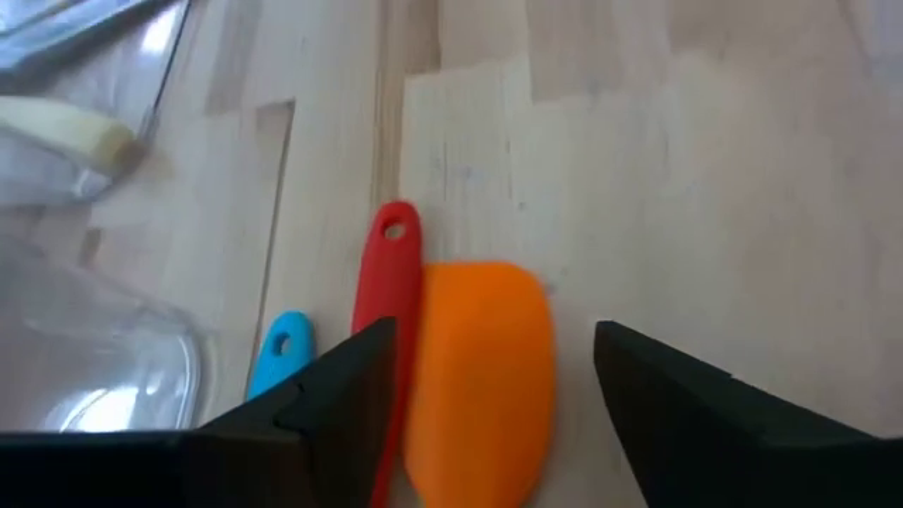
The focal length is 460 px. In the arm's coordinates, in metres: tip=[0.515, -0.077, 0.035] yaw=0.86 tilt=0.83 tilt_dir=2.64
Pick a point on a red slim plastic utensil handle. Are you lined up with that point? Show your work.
Red slim plastic utensil handle: at (384, 305)
Spot straight below the gripper: (502, 346)
Error right in the image ≈ -0.031 m
Error up in the image ≈ 0.013 m
Image right, in the arm's axes = (cos(yaw), sin(yaw)) = (cos(0.86), sin(0.86)) = (0.652, 0.758)
Image up, in the arm's axes = (-sin(yaw), cos(yaw)) = (-0.758, 0.652)
Move = error right × image right + error up × image up = -0.031 × (0.652, 0.758) + 0.013 × (-0.758, 0.652) = (-0.030, -0.015) m
Target = tip + move = (0.515, -0.077) + (-0.030, -0.015) = (0.485, -0.092) m
Distance to move = √((-0.030)² + (-0.015)²) = 0.034 m
Lined up (within 0.02 m)? 0.034 ≥ 0.02, so no
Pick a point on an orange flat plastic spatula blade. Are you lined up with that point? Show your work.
Orange flat plastic spatula blade: at (477, 370)
Spot straight below the gripper: (502, 346)
Error right in the image ≈ -0.007 m
Error up in the image ≈ -0.006 m
Image right, in the arm's axes = (cos(yaw), sin(yaw)) = (cos(0.86), sin(0.86)) = (0.652, 0.758)
Image up, in the arm's axes = (-sin(yaw), cos(yaw)) = (-0.758, 0.652)
Move = error right × image right + error up × image up = -0.007 × (0.652, 0.758) + (-0.006) × (-0.758, 0.652) = (0.000, -0.009) m
Target = tip + move = (0.515, -0.077) + (0.000, -0.009) = (0.515, -0.086) m
Distance to move = √(0.000² + (-0.009)²) = 0.009 m
Lined up (within 0.02 m)? 0.009 < 0.02, so yes
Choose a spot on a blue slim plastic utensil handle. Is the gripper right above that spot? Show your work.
Blue slim plastic utensil handle: at (282, 350)
Spot straight below the gripper: (502, 346)
Error right in the image ≈ -0.066 m
Error up in the image ≈ 0.004 m
Image right, in the arm's axes = (cos(yaw), sin(yaw)) = (cos(0.86), sin(0.86)) = (0.652, 0.758)
Image up, in the arm's axes = (-sin(yaw), cos(yaw)) = (-0.758, 0.652)
Move = error right × image right + error up × image up = -0.066 × (0.652, 0.758) + 0.004 × (-0.758, 0.652) = (-0.046, -0.047) m
Target = tip + move = (0.515, -0.077) + (-0.046, -0.047) = (0.469, -0.124) m
Distance to move = √((-0.046)² + (-0.047)²) = 0.066 m
Lined up (within 0.02 m)? 0.066 ≥ 0.02, so no
